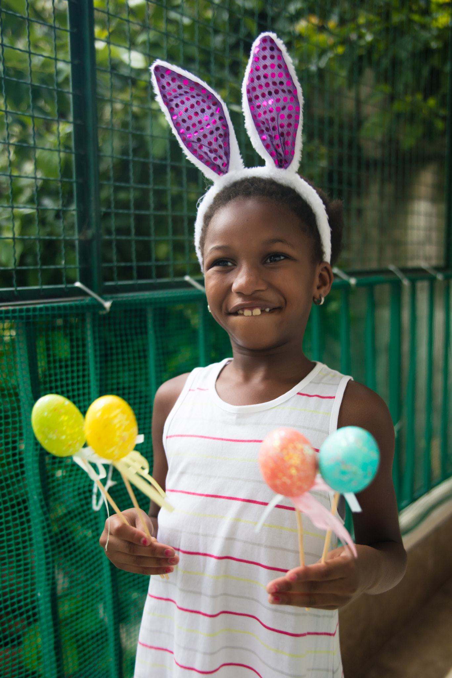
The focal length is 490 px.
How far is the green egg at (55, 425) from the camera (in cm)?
79.1
